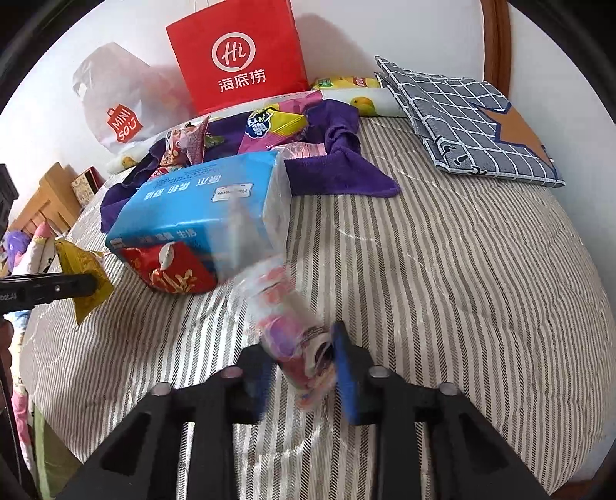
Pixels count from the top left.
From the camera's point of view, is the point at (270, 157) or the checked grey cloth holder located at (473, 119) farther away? checked grey cloth holder located at (473, 119)
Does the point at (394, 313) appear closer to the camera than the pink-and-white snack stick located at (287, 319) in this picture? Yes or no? no
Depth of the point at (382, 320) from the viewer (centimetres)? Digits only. 13.9
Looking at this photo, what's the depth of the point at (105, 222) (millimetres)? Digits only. 248
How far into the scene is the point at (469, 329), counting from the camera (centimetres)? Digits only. 12.3
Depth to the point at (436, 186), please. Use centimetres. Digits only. 21.0
